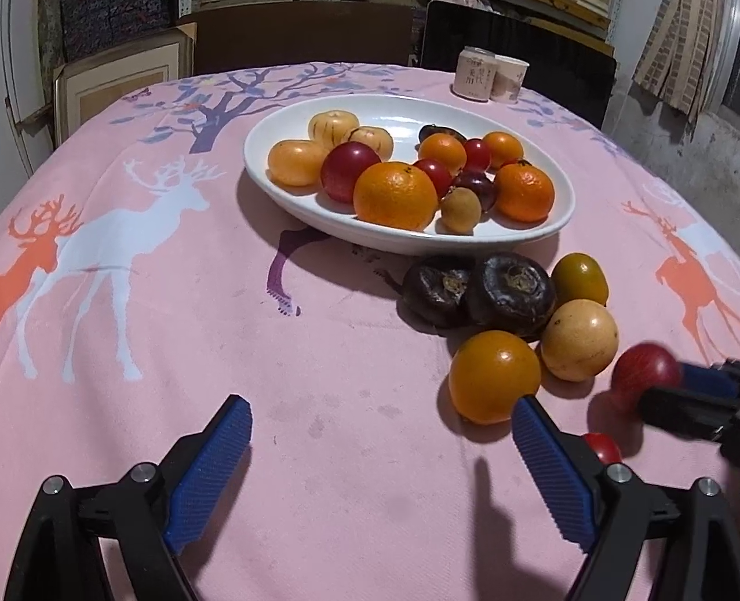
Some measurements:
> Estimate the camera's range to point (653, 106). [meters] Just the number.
1.068
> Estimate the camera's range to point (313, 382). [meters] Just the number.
0.149
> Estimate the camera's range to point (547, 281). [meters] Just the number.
0.153
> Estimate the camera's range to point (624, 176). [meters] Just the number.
0.361
